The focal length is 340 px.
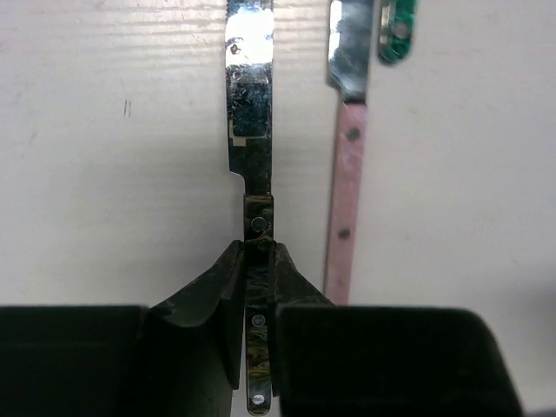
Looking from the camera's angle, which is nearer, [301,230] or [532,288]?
[301,230]

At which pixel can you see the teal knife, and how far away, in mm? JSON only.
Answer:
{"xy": [398, 30], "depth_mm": 135}

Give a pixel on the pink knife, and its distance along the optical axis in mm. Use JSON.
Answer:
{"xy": [346, 200], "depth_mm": 156}

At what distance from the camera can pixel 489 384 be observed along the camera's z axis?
30 millimetres

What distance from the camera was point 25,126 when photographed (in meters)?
0.13

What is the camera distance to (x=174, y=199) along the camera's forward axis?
151mm

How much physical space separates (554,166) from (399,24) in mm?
111

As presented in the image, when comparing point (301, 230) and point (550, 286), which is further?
point (550, 286)

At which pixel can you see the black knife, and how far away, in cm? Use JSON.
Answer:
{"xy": [252, 165], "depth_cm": 13.3}

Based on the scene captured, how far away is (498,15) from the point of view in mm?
144

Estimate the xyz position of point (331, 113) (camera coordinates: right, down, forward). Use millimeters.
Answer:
(26, -43, 148)

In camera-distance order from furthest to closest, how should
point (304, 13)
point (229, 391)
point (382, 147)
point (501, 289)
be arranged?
1. point (501, 289)
2. point (382, 147)
3. point (304, 13)
4. point (229, 391)

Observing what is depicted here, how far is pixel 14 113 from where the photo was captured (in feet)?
0.43

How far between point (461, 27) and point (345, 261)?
0.374 feet

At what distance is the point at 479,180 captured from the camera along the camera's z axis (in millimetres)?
167

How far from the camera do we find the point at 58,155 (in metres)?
0.14

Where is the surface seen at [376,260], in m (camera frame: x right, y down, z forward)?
(0.053, 0.025, 0.173)

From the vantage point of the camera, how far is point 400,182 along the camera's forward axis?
0.531 ft

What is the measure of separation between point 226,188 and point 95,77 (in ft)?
0.22
